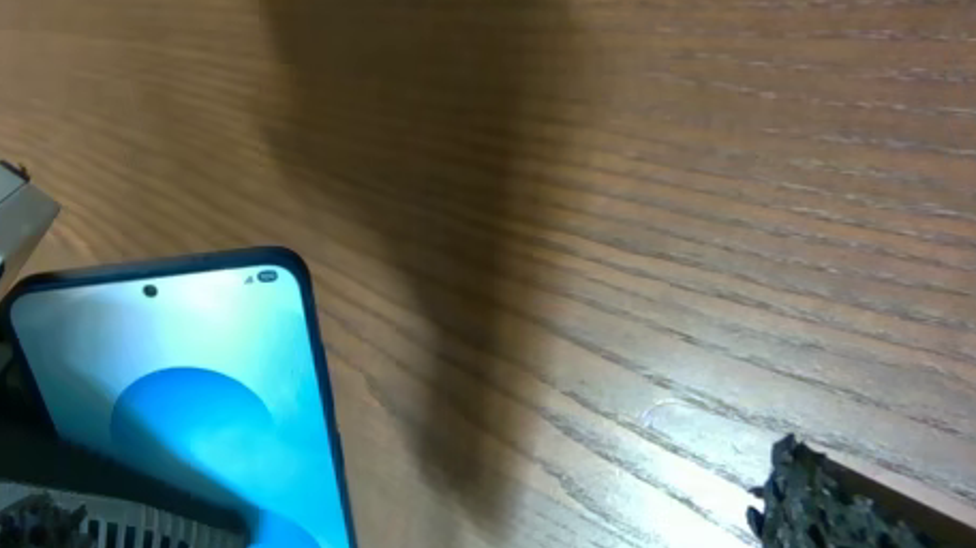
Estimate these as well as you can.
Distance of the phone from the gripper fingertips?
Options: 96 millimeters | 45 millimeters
96 millimeters
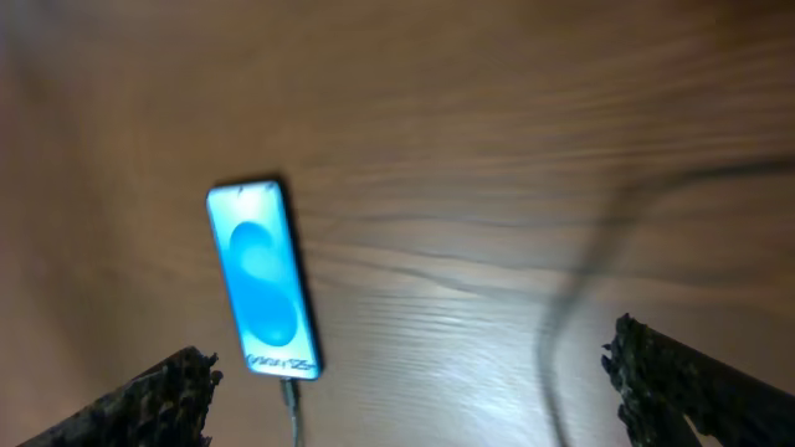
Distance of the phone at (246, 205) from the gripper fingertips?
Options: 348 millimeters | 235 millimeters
235 millimeters
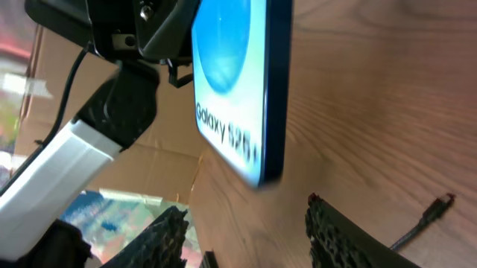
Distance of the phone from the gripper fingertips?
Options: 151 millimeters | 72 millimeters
72 millimeters
